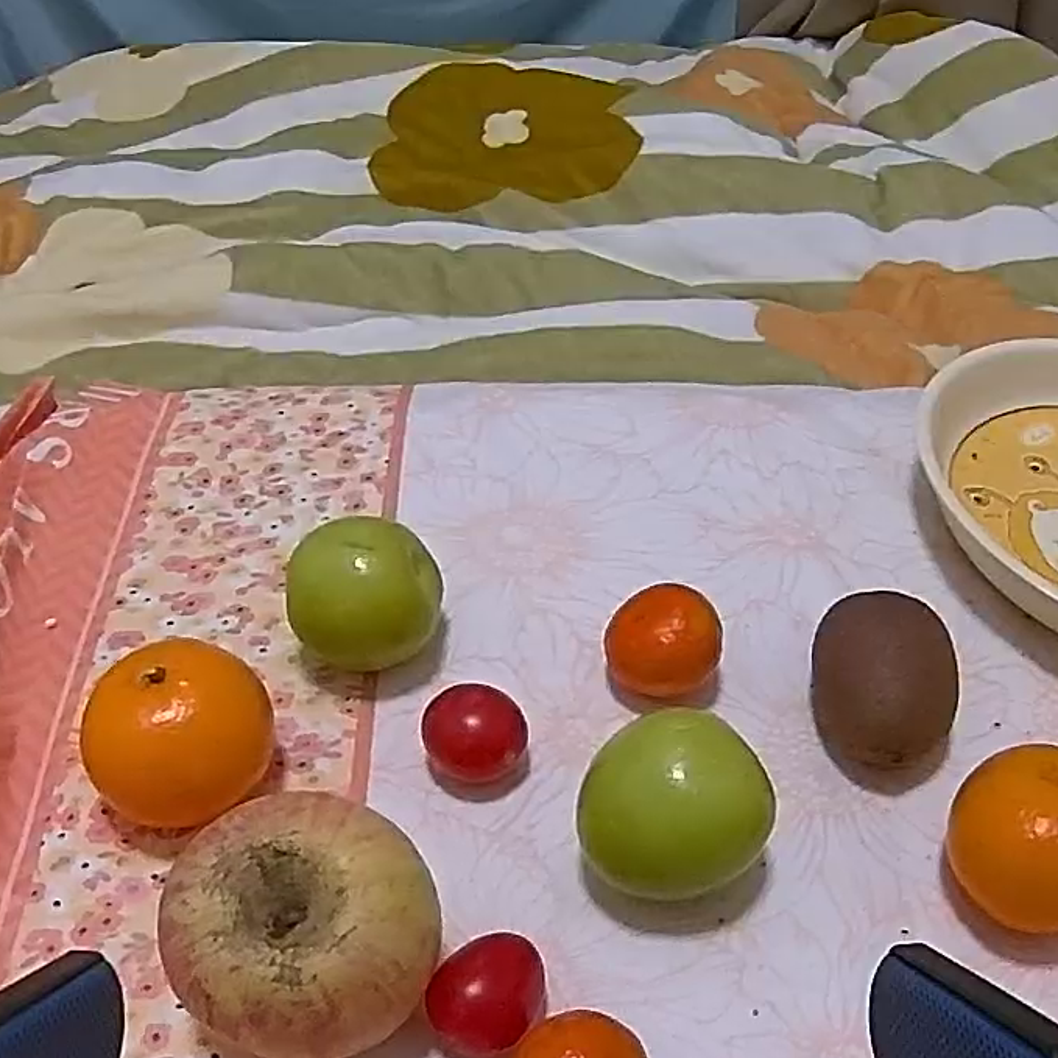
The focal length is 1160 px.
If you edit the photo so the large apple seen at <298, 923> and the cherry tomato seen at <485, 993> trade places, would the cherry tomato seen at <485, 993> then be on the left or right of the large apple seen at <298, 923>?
Left

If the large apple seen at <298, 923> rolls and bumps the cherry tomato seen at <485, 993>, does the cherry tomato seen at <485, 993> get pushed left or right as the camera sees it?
Right

